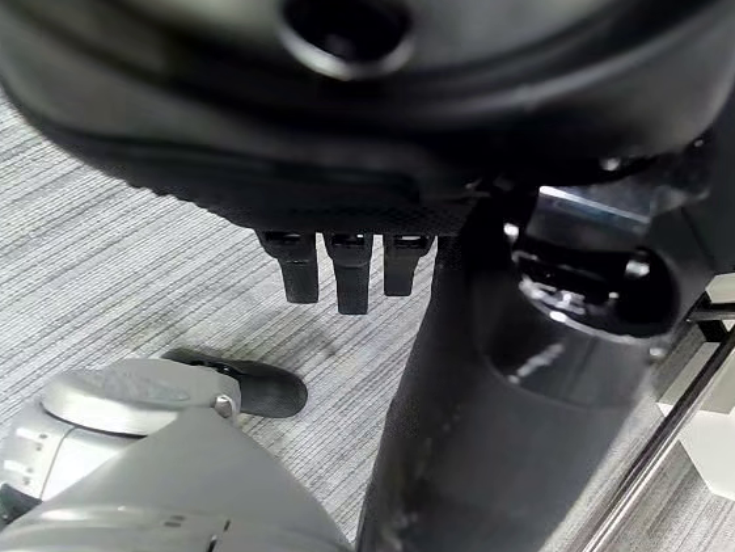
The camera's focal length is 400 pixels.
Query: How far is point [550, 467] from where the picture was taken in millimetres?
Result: 61 millimeters.
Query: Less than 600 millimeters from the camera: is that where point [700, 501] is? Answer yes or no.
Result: No.
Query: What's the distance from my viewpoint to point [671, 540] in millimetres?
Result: 754 millimeters.
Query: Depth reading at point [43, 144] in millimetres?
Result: 534 millimeters.
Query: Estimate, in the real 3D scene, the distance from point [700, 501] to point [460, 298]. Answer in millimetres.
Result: 1137 millimeters.
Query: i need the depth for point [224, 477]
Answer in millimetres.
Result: 195 millimeters.
